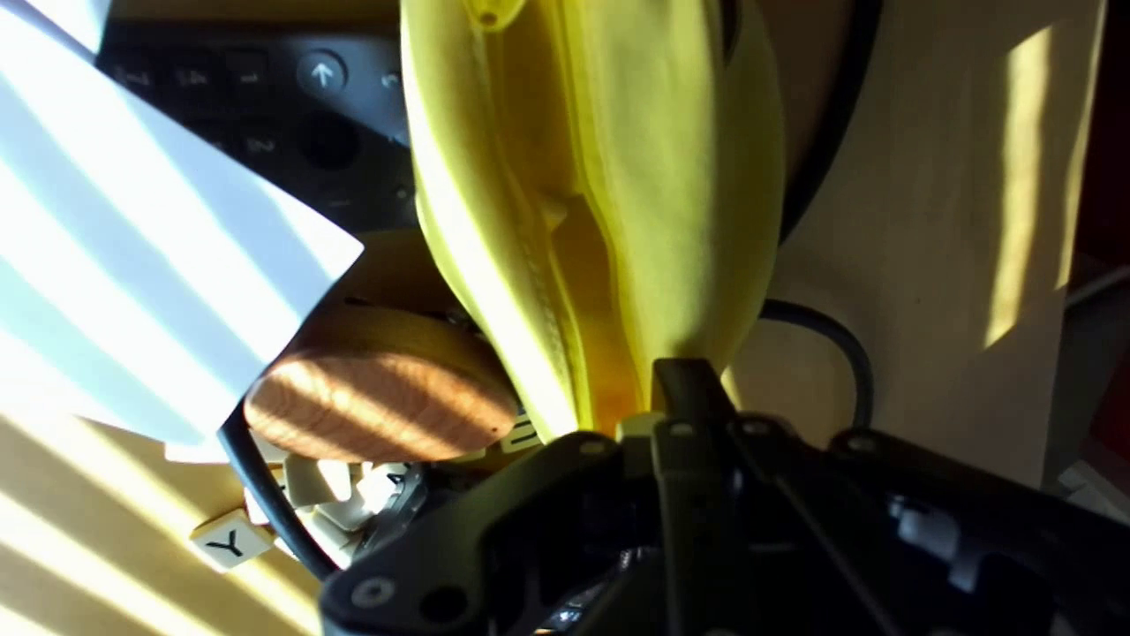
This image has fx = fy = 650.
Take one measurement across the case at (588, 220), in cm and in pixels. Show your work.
Actual span ≈ 8.9 cm
Edge pixels: (419, 220), (780, 220)
Apparent span = 780 - 419 = 361 px
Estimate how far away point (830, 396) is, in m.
0.286
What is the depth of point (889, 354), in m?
0.287
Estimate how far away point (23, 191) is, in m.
0.118
